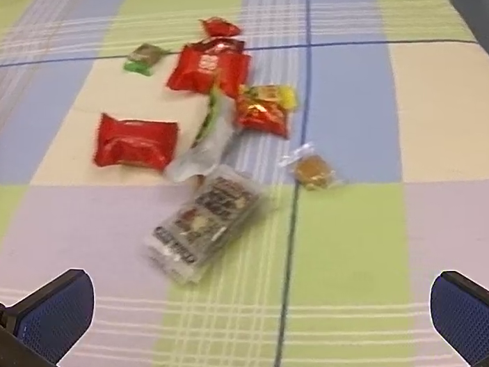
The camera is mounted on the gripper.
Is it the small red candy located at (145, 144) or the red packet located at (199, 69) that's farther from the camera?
The red packet is more distant.
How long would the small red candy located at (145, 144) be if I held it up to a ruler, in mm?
It measures roughly 62 mm.
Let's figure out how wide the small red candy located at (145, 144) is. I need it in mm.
Probably around 36 mm.
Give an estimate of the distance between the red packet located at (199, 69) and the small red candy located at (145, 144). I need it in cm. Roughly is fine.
9 cm or so.
